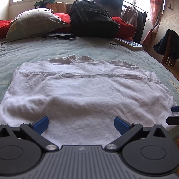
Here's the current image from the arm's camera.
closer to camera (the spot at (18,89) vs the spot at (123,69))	spot at (18,89)
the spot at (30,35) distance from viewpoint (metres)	0.521
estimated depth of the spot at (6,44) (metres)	0.418
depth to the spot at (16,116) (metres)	0.135
